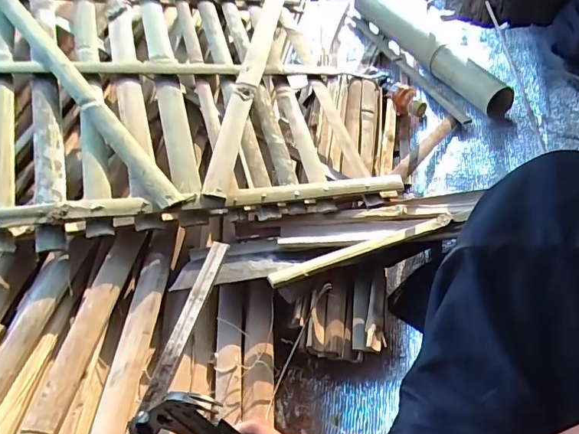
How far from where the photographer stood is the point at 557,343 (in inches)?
13.38

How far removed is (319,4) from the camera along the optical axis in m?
1.252

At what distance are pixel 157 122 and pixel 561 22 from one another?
796mm

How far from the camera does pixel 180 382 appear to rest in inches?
19.62

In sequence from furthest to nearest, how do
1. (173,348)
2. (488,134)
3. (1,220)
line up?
(488,134) → (1,220) → (173,348)

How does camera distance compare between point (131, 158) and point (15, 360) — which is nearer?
point (15, 360)

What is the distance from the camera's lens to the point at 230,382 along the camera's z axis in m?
0.498

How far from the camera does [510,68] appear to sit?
86.3 cm

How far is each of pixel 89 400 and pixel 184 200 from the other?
235mm

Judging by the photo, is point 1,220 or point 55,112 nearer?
point 1,220

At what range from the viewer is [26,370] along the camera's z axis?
18.68 inches

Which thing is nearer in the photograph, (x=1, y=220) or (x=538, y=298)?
(x=538, y=298)

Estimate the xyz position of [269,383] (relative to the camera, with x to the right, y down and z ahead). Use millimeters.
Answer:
(-20, 186, 503)

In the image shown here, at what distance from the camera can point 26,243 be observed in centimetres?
54.2

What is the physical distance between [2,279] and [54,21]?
431 millimetres

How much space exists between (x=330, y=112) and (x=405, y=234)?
0.248m

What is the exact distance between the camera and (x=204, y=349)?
52.5 cm

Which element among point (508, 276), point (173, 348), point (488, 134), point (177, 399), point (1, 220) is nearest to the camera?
point (177, 399)

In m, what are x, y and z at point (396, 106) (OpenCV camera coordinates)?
(0.206, -0.209, 0.864)

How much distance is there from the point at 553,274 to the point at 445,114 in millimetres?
525

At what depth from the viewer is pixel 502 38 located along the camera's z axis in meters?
0.925

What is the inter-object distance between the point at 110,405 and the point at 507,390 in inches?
14.77

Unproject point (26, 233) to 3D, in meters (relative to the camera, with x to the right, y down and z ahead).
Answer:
(-0.277, 0.020, 0.542)
